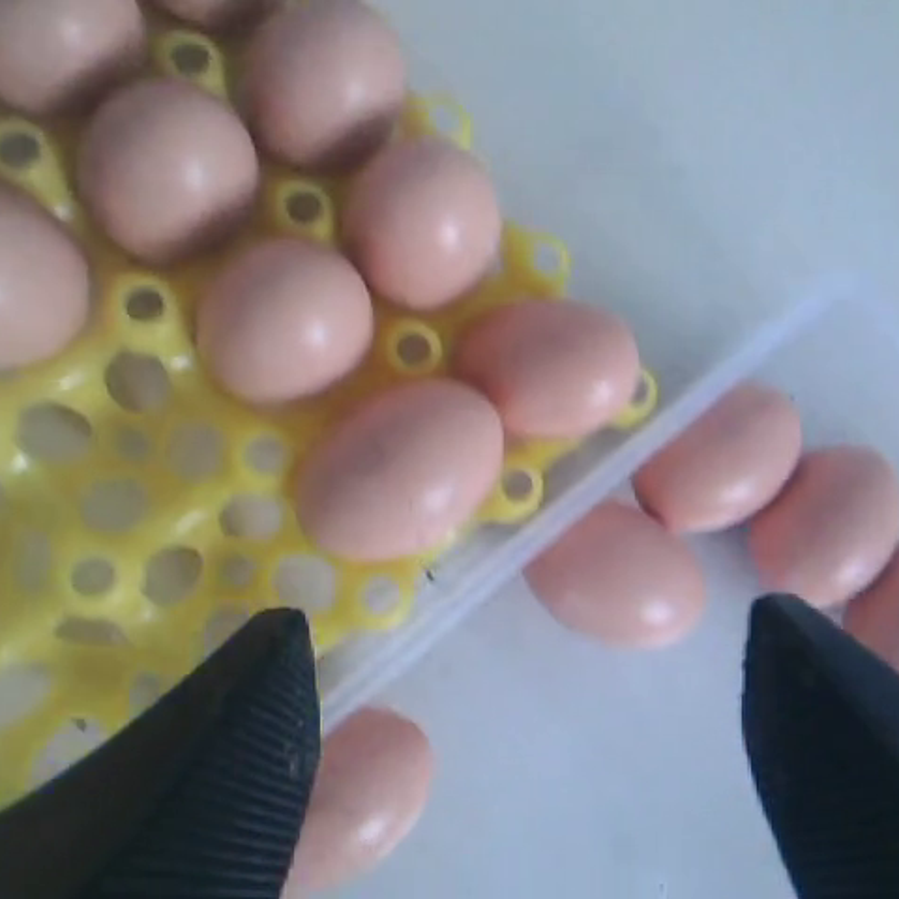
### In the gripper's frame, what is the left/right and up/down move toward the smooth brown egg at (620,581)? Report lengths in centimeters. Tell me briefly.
You'd move 2.9 centimetres to the right and 6.1 centimetres down.

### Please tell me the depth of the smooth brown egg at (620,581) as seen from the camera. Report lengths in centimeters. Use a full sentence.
By my estimate, the smooth brown egg at (620,581) is 25.8 centimetres from the camera.

